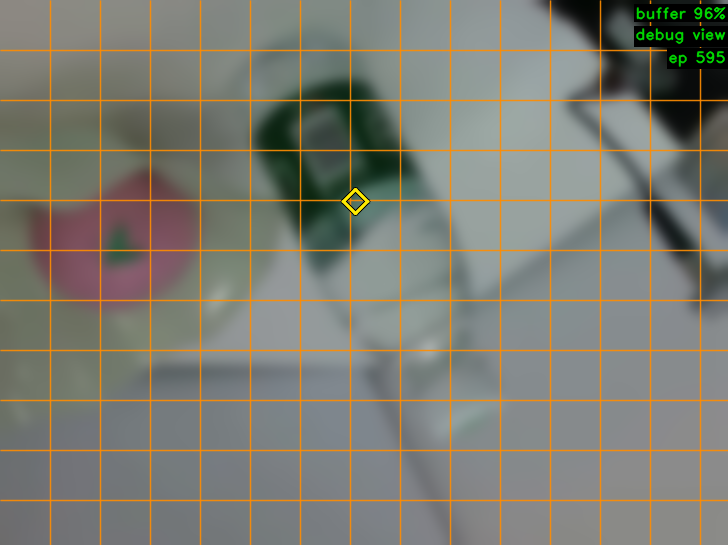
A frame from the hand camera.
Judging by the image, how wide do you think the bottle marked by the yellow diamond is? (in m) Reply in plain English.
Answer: The bottle marked by the yellow diamond has a width of 0.058 metres.
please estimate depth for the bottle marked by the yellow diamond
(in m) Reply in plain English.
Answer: Looking through the camera, the bottle marked by the yellow diamond is about 0.419 metres away.
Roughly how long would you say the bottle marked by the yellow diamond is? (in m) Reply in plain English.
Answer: The longest side of the bottle marked by the yellow diamond is approximately 0.177 metres.
